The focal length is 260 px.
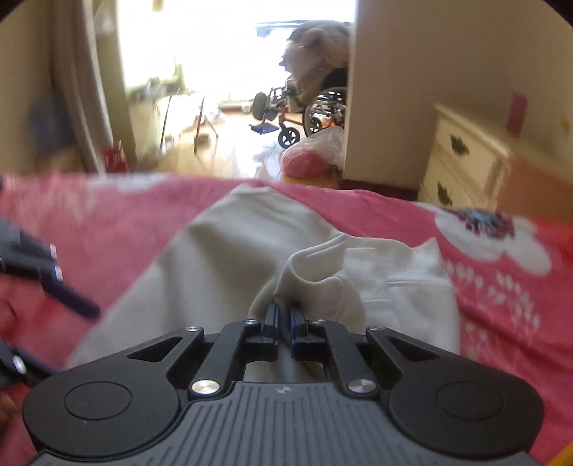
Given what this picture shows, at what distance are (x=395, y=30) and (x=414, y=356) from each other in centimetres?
128.8

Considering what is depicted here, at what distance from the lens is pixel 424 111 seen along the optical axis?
3.266 feet

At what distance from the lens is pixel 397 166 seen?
121.1 centimetres

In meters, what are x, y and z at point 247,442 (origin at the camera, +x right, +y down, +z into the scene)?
(-0.007, 0.037, 0.040)

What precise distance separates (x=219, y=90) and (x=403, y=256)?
10.303ft

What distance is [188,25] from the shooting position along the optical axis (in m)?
2.087

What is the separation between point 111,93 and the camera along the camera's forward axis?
143.1cm

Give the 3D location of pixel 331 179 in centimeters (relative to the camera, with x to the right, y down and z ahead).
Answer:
(26.0, -36.9, 144.0)

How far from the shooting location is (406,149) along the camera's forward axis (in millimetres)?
1142

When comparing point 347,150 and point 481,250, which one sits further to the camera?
point 347,150

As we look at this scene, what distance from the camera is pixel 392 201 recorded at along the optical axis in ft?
1.155

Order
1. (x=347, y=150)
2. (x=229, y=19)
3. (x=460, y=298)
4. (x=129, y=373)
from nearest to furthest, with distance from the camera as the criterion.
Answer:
(x=129, y=373)
(x=460, y=298)
(x=347, y=150)
(x=229, y=19)

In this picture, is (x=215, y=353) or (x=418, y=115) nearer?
(x=215, y=353)

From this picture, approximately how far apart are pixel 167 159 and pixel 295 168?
118.5 cm

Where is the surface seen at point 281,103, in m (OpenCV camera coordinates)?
(-0.021, -0.954, 1.616)

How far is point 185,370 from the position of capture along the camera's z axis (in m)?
0.071

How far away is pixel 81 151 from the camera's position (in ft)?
4.381

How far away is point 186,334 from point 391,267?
0.639 ft

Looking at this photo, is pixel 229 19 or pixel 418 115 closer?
pixel 418 115

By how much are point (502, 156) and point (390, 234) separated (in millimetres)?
460

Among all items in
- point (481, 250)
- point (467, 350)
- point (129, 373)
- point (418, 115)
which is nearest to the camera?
point (129, 373)

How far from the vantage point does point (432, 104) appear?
0.789 meters

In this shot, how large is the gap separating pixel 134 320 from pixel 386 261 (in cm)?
22.6
